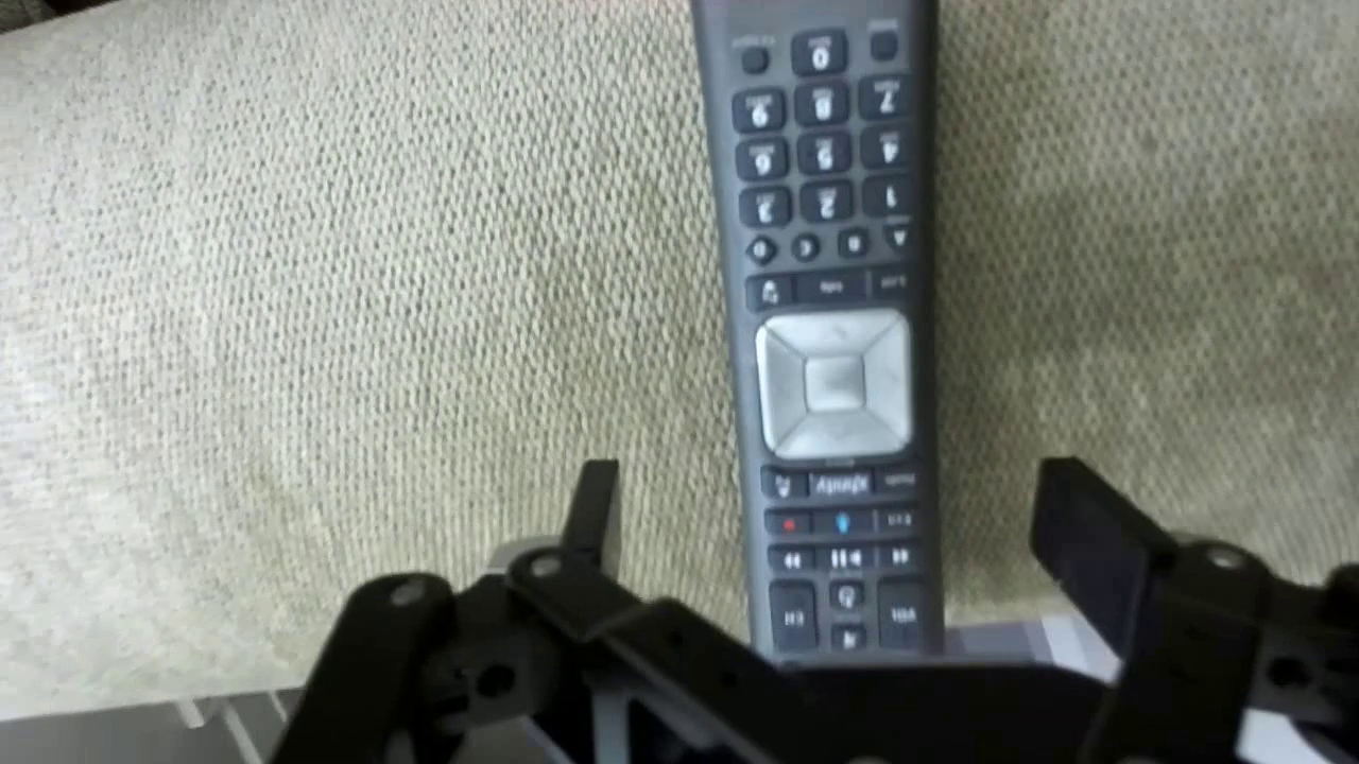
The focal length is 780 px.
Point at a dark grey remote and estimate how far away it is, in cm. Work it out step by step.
Location: (819, 65)
Edges: (729, 332), (932, 330)
Size in pixels = √((932 - 729)² + (332 - 330)²) = 203 px
Actual size ≈ 4.6 cm
Depth = focal length · actual size / size in pixels = 780 · 4.6 / 203 = 17.7 cm
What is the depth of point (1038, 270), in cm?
18.4
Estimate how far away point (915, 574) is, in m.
0.19
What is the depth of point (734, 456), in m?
0.21
